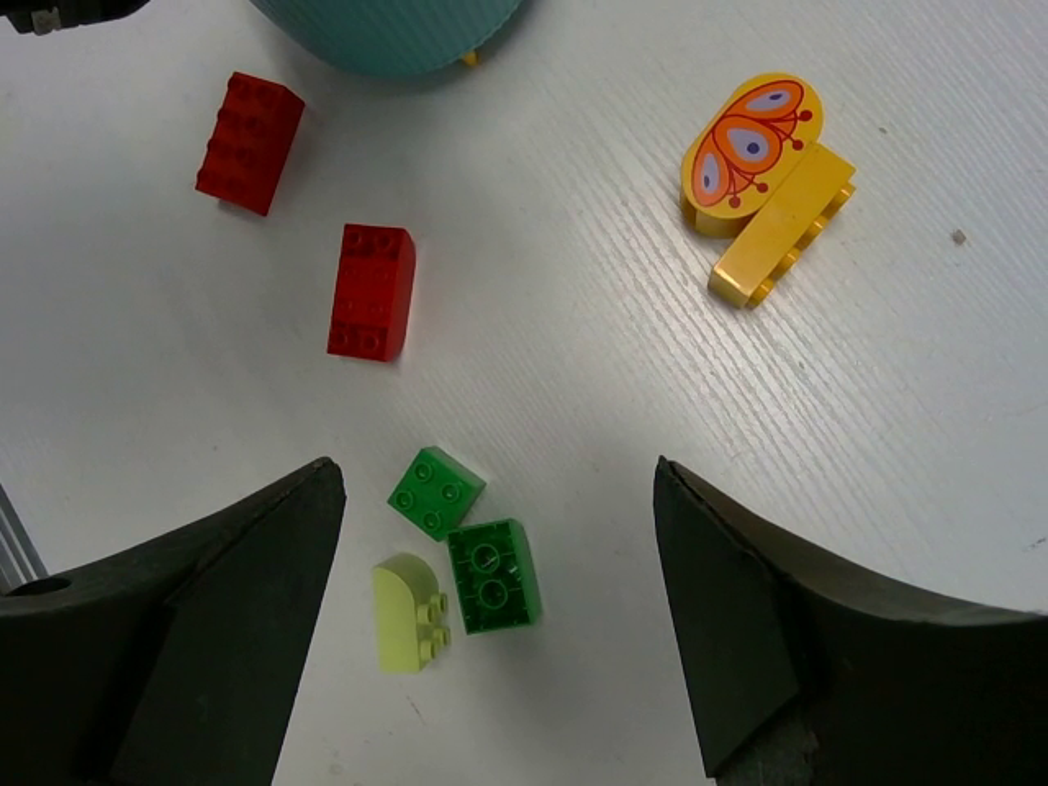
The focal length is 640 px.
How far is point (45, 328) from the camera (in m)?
0.370
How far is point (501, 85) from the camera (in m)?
0.310
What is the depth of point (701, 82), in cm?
28.9
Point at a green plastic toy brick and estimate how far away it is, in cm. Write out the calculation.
Pixel: (493, 565)
Edges: (484, 524), (505, 628)
Apparent span = √((505 − 484)² + (628 − 524)²) = 106 px
Real span ≈ 4.7 cm
Depth = focal length × real span ÷ apparent span = 640 × 4.7 ÷ 106 = 28.4 cm
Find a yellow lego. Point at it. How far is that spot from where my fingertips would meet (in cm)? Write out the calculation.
Where the fingertips would meet: at (497, 474), depth ≈ 14.9 cm
Yellow lego: at (410, 598), depth ≈ 28.5 cm
Forward = object depth − fingertip depth = 28.5 − 14.9 = 13.6 cm
Right of the fingertips ≈ -4.4 cm
Down from the fingertips ≈ 7.0 cm
Distance = √(forward² + right² + down²) = √(13.6² + (-4.4)² + 7.0²) = 15.9 cm
